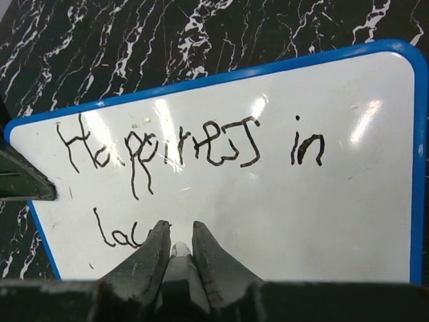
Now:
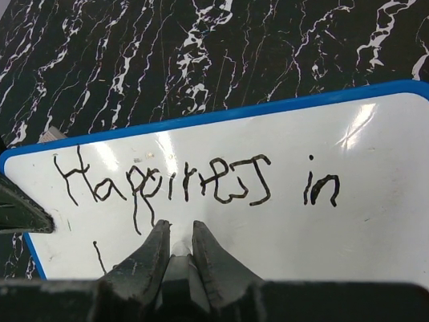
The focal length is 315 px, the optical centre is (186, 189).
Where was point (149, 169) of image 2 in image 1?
[146, 134]
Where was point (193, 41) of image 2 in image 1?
[194, 25]
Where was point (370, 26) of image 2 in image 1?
[366, 7]
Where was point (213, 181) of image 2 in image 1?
[206, 144]
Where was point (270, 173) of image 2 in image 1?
[259, 134]
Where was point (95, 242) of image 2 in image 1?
[95, 209]
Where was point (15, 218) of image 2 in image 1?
[20, 185]
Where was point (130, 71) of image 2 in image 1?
[132, 56]
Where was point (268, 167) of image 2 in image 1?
[257, 128]
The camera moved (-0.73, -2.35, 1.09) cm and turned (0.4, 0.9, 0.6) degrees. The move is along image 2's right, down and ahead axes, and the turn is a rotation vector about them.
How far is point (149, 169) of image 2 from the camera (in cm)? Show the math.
Match in image 1: (146, 134)
Lens distortion: small
With the camera's turn undone = (146, 134) rotated by (-0.4, -0.9, -0.6) degrees = (140, 137)
Disparity in y = 137 − 169 = -32 px
Pixels from centre = 137 − 189 = -52 px
Depth = (focal length × move down − pixels from centre × move ahead) / disparity = (315 × (-2.35) − (-52) × 1.09) / (-32) = (-740.25 − (-56.68)) / (-32) = -683.57 / (-32) = 21.4 cm
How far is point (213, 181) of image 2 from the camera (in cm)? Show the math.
Match in image 1: (206, 144)
Lens distortion: small
With the camera's turn undone = (206, 144) rotated by (-0.4, -0.9, -0.6) degrees = (201, 146)
Disparity in y = 146 − 181 = -35 px
Pixels from centre = 146 − 189 = -43 px
Depth = (focal length × move down − pixels from centre × move ahead) / disparity = (315 × (-2.35) − (-43) × 1.09) / (-35) = (-740.25 − (-46.87)) / (-35) = -693.38 / (-35) = 19.8 cm
